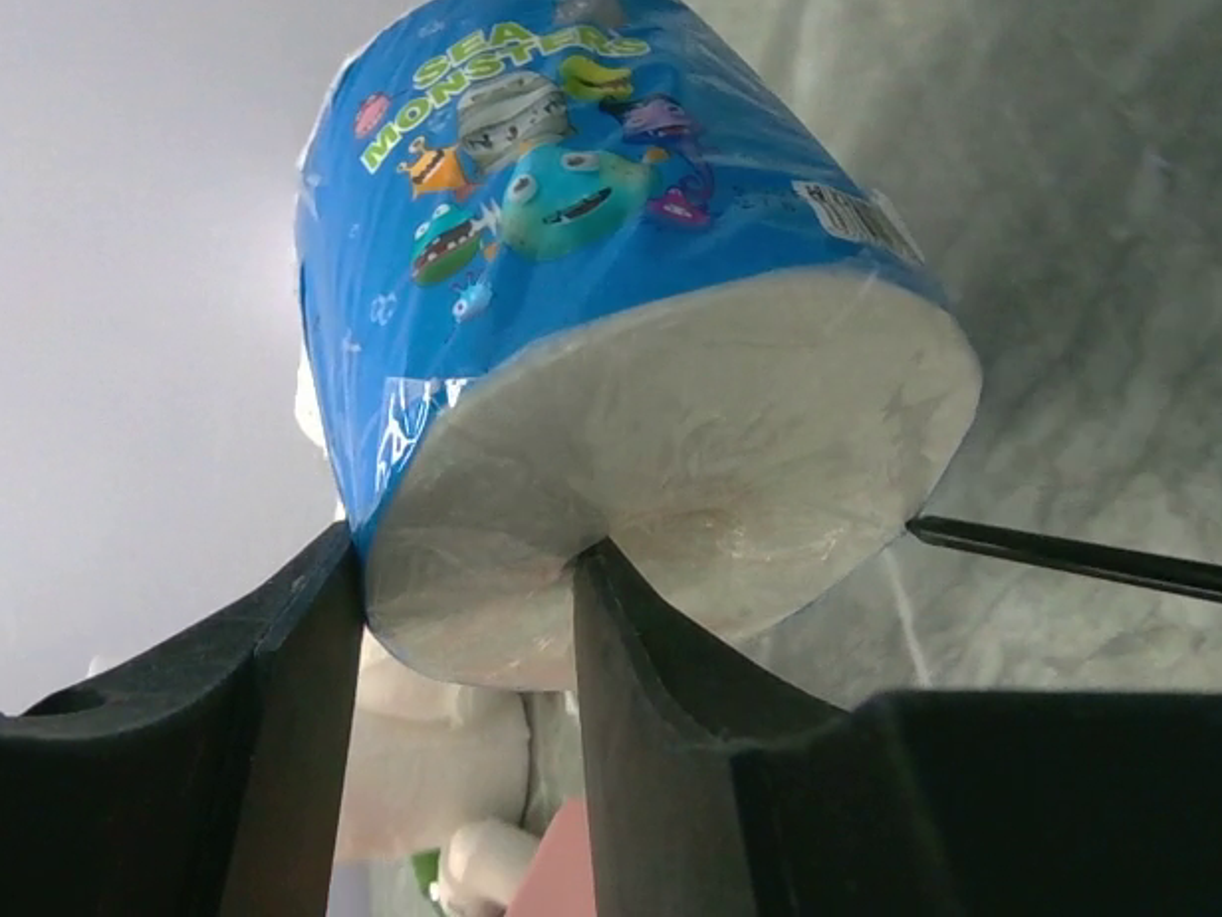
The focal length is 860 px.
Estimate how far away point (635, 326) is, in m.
0.106
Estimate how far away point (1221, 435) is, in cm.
15.6
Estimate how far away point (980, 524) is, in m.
0.203
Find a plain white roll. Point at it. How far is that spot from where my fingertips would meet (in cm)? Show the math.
Where the fingertips would meet: pixel (470, 545), depth ≈ 14.9 cm
Plain white roll: pixel (725, 429), depth ≈ 12.5 cm
Forward = object depth - fingertip depth = 12.5 - 14.9 = -2.4 cm
Right of the fingertips ≈ 3.8 cm
Down from the fingertips ≈ -2.0 cm
Straight-line distance = √(forward² + right² + down²) = √((-2.4)² + 3.8² + (-2.0)²) = 4.9 cm
